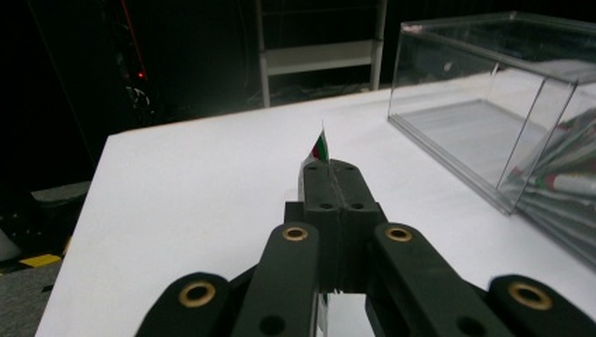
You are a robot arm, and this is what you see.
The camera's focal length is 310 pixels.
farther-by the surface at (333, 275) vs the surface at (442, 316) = 3.5 cm
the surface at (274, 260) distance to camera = 6.2 cm
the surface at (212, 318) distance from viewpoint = 4.9 cm
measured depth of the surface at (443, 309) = 5.0 cm
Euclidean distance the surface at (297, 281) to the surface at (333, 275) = 3.0 cm
